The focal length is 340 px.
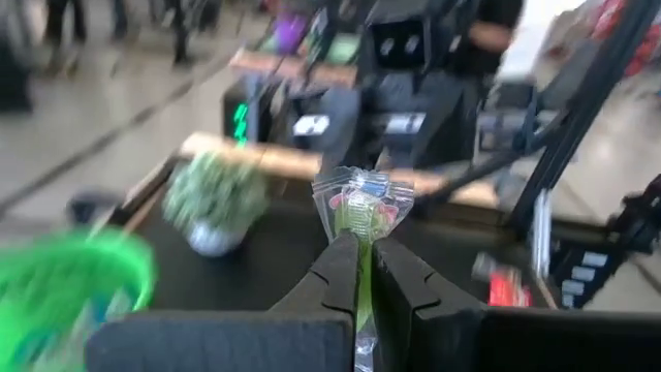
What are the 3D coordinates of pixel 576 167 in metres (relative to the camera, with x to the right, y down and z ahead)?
(2.109, -0.182, 2.860)

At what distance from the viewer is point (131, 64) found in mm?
3907

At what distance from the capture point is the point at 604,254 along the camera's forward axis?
682mm

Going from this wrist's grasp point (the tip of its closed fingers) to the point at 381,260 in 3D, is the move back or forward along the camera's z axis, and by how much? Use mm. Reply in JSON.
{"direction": "back", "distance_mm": 28}

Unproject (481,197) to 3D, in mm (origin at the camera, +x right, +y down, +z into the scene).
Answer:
(346, 21, 774)

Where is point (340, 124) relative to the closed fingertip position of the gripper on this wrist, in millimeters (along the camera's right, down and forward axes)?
(-4, -66, 137)

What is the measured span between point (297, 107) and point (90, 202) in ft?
1.507

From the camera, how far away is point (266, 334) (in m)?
0.034

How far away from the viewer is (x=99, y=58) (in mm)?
3906

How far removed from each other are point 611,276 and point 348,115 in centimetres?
77.5

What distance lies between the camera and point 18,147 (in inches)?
88.94

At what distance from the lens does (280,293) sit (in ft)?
1.602

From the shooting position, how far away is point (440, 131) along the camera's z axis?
0.734ft

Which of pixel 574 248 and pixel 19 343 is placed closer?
pixel 19 343

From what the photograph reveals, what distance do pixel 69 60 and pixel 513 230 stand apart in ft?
14.664

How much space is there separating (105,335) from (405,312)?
1.96 inches

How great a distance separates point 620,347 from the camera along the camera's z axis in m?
0.036

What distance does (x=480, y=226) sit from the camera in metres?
0.687

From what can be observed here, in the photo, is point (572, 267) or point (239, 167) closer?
point (239, 167)

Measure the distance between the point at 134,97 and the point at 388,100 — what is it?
3593 millimetres

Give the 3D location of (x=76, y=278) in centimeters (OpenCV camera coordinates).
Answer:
(-28.6, 10.0, 37.1)

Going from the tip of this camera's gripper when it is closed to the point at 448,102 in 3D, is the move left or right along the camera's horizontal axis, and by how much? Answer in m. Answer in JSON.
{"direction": "right", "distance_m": 0.069}

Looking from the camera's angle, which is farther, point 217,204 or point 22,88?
point 22,88

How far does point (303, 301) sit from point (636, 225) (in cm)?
87.5

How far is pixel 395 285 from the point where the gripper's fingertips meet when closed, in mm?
39

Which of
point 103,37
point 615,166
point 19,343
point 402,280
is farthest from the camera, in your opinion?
point 103,37

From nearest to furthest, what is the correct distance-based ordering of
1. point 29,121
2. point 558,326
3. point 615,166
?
point 558,326 < point 29,121 < point 615,166
